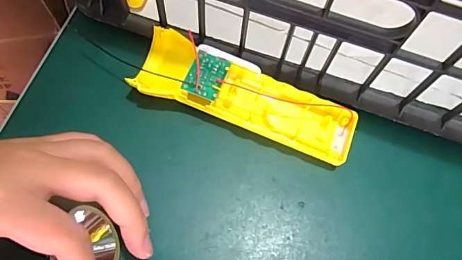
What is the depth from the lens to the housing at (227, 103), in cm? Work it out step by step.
Edge pixels: (146, 56), (350, 147)
Physical span across the line of sight ≈ 16.4 cm
Span in pixels = √((350 − 146)² + (147 − 56)²) = 223 px
Focal length ≈ 390 px
Distance = focal length × physical span / span in pixels = 390 × 16.4 / 223 = 28.7 cm
